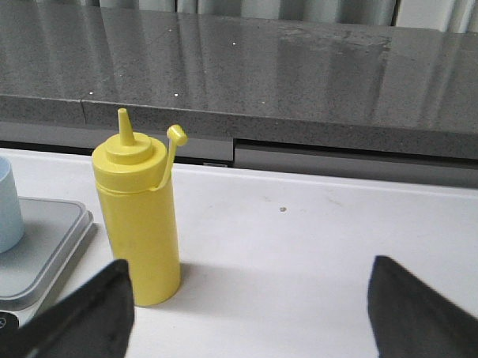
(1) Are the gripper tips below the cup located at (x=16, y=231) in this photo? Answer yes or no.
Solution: Yes.
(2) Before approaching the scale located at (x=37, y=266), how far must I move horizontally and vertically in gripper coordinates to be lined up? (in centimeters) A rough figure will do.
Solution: It's 21 cm left and 14 cm down.
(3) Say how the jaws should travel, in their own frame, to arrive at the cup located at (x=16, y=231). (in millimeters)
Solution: Shift 243 mm left, 118 mm down and 257 mm forward.
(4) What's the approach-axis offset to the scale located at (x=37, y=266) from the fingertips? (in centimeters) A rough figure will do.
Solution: About 23 cm.
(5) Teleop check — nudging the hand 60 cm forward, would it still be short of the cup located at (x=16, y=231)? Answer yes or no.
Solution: no
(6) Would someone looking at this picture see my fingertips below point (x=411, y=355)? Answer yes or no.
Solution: No.
